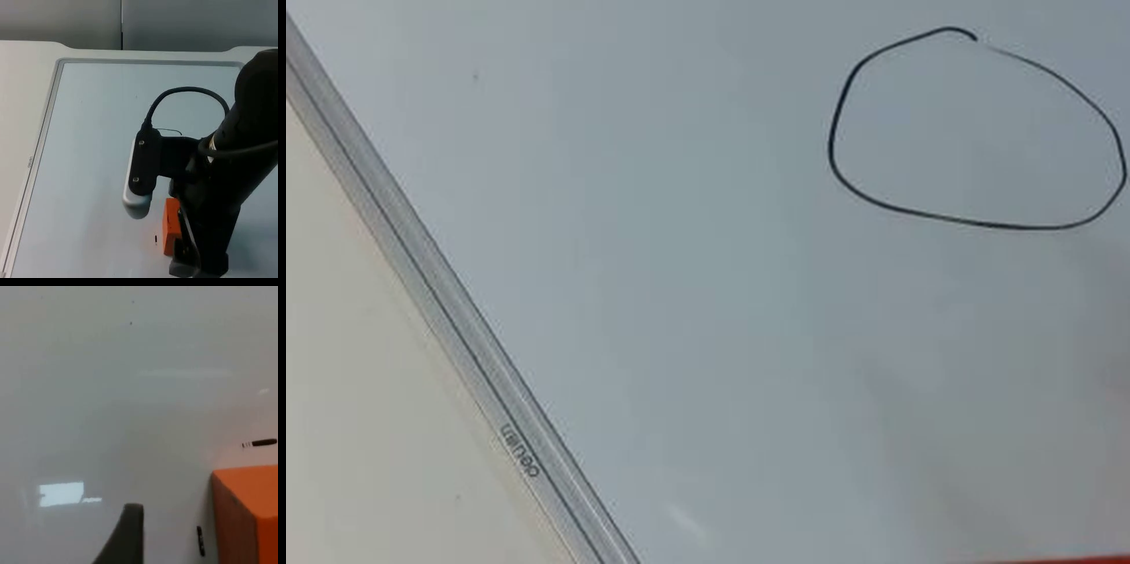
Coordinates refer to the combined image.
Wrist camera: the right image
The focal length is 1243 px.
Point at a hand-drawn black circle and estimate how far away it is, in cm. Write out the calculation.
Position in the image: (980, 126)
Edges: (838, 101), (1127, 160)
Span in pixels = √((1127 − 838)² + (160 − 101)²) = 295 px
Real span ≈ 10.8 cm
Distance = focal length × real span / span in pixels = 1243 × 10.8 / 295 = 45.5 cm
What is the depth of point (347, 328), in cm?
44.6
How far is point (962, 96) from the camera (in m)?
0.478
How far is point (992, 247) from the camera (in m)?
0.448
